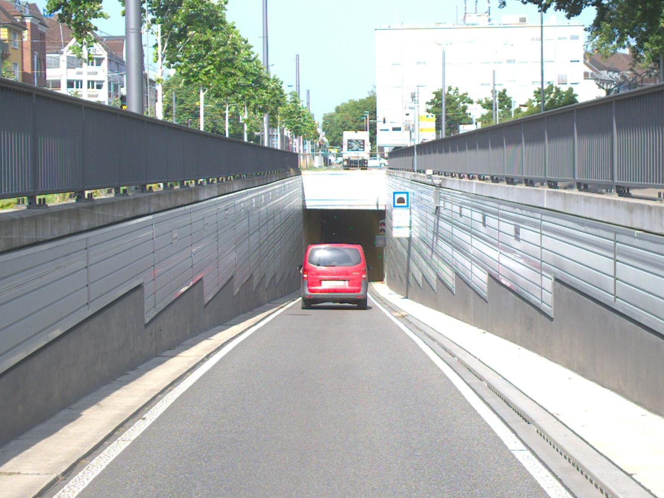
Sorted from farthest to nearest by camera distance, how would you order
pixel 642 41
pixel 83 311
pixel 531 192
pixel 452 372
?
pixel 642 41, pixel 531 192, pixel 452 372, pixel 83 311

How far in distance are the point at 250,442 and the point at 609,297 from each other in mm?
5173

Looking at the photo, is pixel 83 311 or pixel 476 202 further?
pixel 476 202

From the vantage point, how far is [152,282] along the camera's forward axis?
17.5 metres

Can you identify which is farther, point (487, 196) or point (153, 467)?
point (487, 196)

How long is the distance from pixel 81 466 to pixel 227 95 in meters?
44.5

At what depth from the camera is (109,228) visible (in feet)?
48.9

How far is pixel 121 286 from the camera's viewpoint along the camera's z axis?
50.1 ft

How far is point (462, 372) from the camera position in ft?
58.3

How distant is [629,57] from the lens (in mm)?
44305

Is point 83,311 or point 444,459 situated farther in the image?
point 83,311

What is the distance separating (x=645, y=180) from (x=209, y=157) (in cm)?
1404

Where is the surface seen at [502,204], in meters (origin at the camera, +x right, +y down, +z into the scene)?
(2.87, -0.75, 25.42)

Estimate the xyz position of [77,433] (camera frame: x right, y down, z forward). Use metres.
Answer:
(-1.88, 1.36, 11.26)

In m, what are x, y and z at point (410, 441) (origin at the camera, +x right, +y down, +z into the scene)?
(0.59, 1.43, 11.34)

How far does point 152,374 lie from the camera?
16.6 meters

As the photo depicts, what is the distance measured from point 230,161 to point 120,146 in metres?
15.2

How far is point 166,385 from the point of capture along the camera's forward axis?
15422 millimetres

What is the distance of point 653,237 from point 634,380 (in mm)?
1433

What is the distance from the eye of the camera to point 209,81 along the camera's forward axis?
4366cm

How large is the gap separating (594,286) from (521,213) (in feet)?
22.1

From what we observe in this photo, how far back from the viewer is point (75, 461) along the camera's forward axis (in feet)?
32.6

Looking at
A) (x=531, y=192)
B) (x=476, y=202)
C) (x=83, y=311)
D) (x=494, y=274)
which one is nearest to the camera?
(x=83, y=311)
